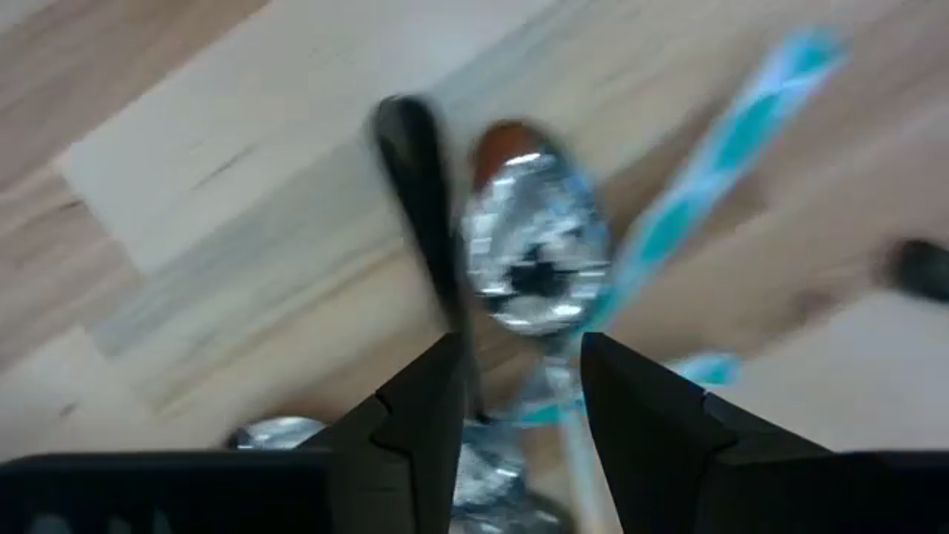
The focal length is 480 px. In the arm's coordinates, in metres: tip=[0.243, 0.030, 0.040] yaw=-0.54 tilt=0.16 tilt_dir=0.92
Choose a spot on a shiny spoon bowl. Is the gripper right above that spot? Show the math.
Shiny spoon bowl: pixel (534, 264)
Going straight down, the gripper lands at: (512, 314)
Error right in the picture ≈ 0.007 m
Error up in the picture ≈ 0.014 m
Picture right, in the arm's axes = (cos(yaw), sin(yaw)) = (cos(-0.54), sin(-0.54)) = (0.858, -0.514)
Picture up, in the arm's axes = (-sin(yaw), cos(yaw)) = (0.514, 0.858)
Move = error right · picture right + error up · picture up = 0.007 · (0.858, -0.514) + 0.014 · (0.514, 0.858) = (0.013, 0.008) m
Goal = tip + move = (0.243, 0.030) + (0.013, 0.008) = (0.256, 0.038) m
Distance to move = √(0.013² + 0.008²) = 0.015 m
Lined up (within 0.02 m)? 0.015 < 0.02, so yes
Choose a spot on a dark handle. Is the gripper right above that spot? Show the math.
Dark handle: pixel (423, 209)
Going straight down, the gripper lands at: (512, 314)
Error right in the picture ≈ -0.026 m
Error up in the picture ≈ 0.030 m
Picture right, in the arm's axes = (cos(yaw), sin(yaw)) = (cos(-0.54), sin(-0.54)) = (0.858, -0.514)
Picture up, in the arm's axes = (-sin(yaw), cos(yaw)) = (0.514, 0.858)
Move = error right · picture right + error up · picture up = -0.026 · (0.858, -0.514) + 0.030 · (0.514, 0.858) = (-0.007, 0.039) m
Goal = tip + move = (0.243, 0.030) + (-0.007, 0.039) = (0.236, 0.069) m
Distance to move = √((-0.007)² + 0.039²) = 0.040 m
Lined up (within 0.02 m)? 0.040 ≥ 0.02, so no
